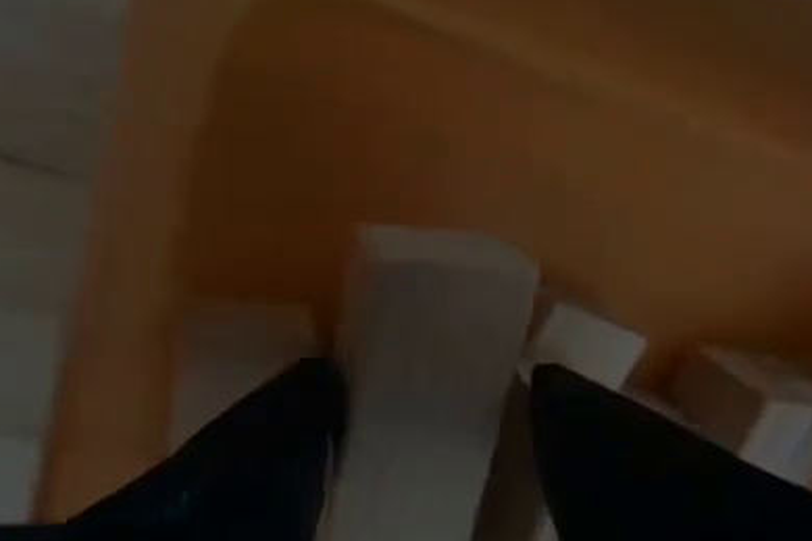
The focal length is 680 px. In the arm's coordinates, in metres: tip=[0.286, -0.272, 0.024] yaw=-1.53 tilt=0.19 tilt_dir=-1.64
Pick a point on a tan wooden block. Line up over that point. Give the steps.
Tan wooden block: at (421, 361)
Where the gripper would land: (439, 385)
Offset right in the image ≈ -0.005 m
Offset up in the image ≈ 0.008 m
Image right, in the arm's axes = (cos(yaw), sin(yaw)) = (cos(-1.53), sin(-1.53)) = (0.041, -0.999)
Image up, in the arm's axes = (-sin(yaw), cos(yaw)) = (0.999, 0.041)
Move = offset right · image right + offset up · image up = -0.005 · (0.041, -0.999) + 0.008 · (0.999, 0.041) = (0.008, 0.005) m
Target = tip + move = (0.286, -0.272) + (0.008, 0.005) = (0.294, -0.267) m
Distance to move = √(0.008² + 0.005²) = 0.009 m
Lined up before moving (within 0.02 m)? 0.009 < 0.02, so yes
